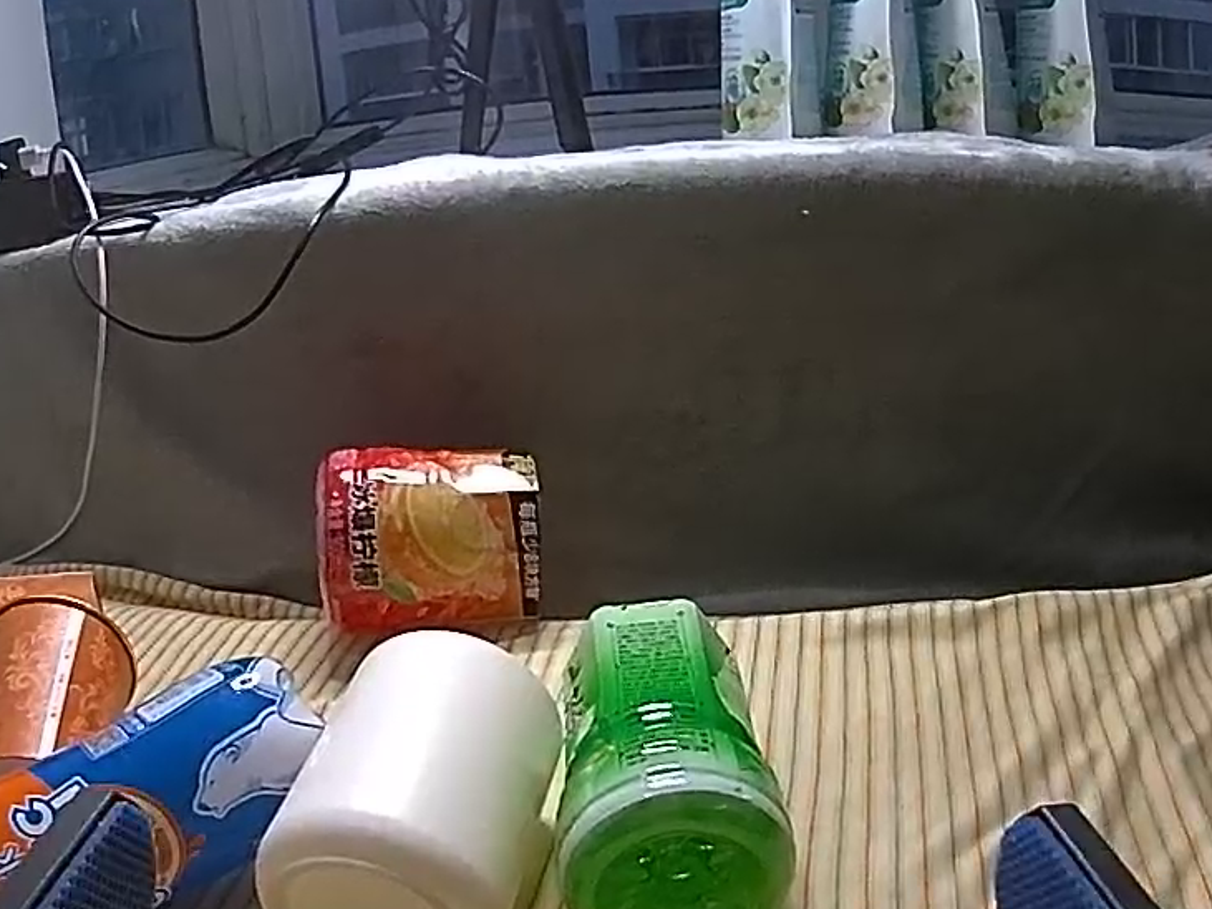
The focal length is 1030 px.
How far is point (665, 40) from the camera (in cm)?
114.1
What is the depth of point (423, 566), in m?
0.427
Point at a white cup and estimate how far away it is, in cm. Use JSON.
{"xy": [410, 833], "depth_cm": 24.4}
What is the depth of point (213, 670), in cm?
31.9
